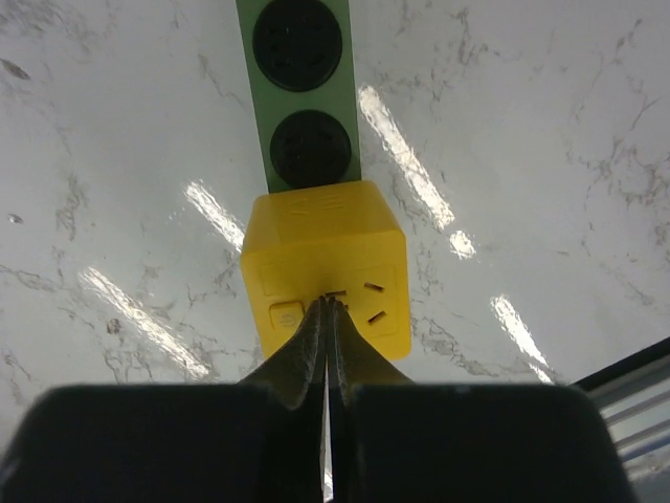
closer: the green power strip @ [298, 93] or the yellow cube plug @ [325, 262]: the yellow cube plug
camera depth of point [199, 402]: 3 cm
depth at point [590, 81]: 20 cm
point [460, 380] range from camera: 29 cm
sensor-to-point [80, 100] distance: 20 cm
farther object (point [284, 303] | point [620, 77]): point [620, 77]
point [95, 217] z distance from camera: 23 cm
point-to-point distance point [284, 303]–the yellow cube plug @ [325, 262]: 2 cm
